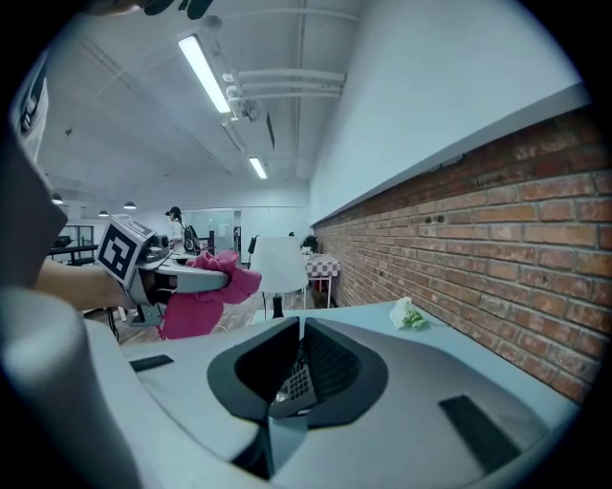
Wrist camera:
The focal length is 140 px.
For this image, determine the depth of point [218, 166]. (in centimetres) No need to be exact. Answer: 386 centimetres
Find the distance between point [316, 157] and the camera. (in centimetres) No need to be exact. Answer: 288 centimetres
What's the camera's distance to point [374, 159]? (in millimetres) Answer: 761 millimetres
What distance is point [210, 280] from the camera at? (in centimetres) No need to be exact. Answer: 17 centimetres
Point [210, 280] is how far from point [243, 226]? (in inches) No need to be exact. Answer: 193 inches
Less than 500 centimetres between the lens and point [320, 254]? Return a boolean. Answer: True
